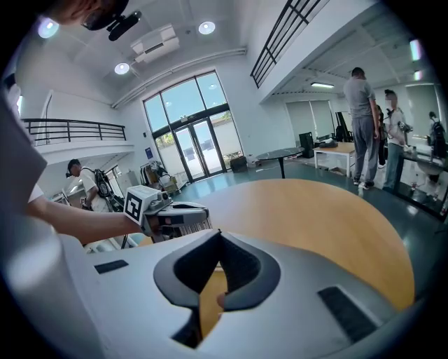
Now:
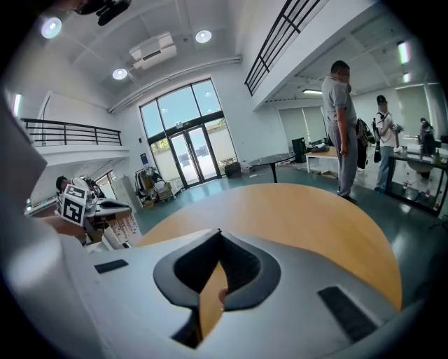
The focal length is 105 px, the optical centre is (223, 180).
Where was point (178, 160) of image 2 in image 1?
[183, 154]
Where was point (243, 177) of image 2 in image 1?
[249, 171]
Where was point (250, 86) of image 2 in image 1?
[256, 78]
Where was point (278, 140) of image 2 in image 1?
[285, 134]
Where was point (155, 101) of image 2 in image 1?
[158, 95]
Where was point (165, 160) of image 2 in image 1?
[170, 154]
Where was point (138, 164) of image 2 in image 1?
[143, 158]
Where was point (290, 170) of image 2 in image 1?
[298, 165]
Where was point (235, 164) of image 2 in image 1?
[241, 158]
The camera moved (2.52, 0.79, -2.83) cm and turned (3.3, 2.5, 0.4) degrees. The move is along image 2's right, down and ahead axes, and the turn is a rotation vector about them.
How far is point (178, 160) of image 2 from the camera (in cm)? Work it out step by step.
Same point in image 1: (183, 154)
Lens distortion: small
Corrected for the turn = (183, 154) rotated by (-3.3, -2.5, -0.4) degrees = (178, 160)
Disparity in x = 178 − 178 = 0 px, too small to triangulate
Depth by eye ≈ 384.0 cm
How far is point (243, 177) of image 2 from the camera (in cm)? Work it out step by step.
Same point in image 1: (249, 171)
Lens distortion: small
Corrected for the turn = (249, 171) rotated by (-3.3, -2.5, -0.4) degrees = (244, 177)
Disparity in x = 244 − 243 = 1 px, too small to triangulate
Depth by eye ≈ 333.8 cm
